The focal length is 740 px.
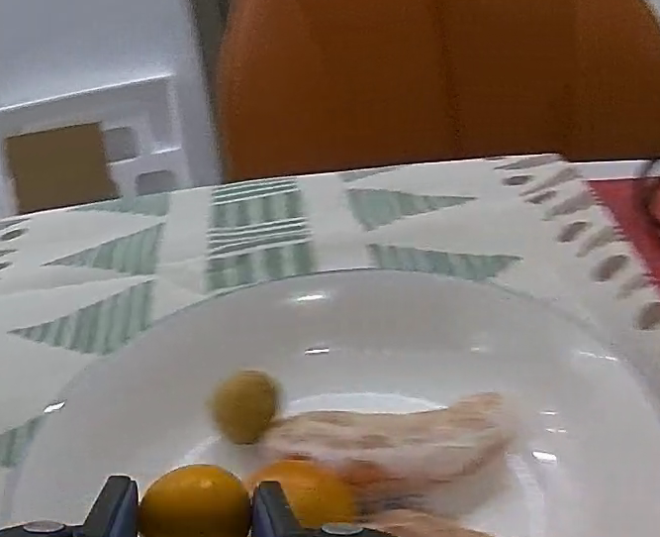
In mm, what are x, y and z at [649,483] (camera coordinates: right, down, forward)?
(96, 60, 197)

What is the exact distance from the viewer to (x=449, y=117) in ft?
2.478

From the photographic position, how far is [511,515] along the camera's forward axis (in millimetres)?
225

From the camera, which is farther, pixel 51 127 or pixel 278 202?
pixel 51 127

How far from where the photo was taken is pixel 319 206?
0.456 m

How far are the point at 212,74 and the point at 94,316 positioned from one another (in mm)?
1392

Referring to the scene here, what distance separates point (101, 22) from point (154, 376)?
1510 mm

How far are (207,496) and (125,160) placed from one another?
168.0 centimetres

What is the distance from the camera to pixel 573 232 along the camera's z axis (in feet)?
1.227

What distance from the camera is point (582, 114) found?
2.401ft

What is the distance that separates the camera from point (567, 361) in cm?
25.4

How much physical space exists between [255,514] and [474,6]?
705mm

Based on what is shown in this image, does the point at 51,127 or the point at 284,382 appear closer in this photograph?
the point at 284,382

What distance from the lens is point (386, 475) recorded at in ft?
0.741

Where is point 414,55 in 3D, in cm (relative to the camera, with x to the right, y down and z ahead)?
(9.0, -21.5, 72.9)

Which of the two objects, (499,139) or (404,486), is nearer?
(404,486)

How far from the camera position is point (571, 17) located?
2.344 ft
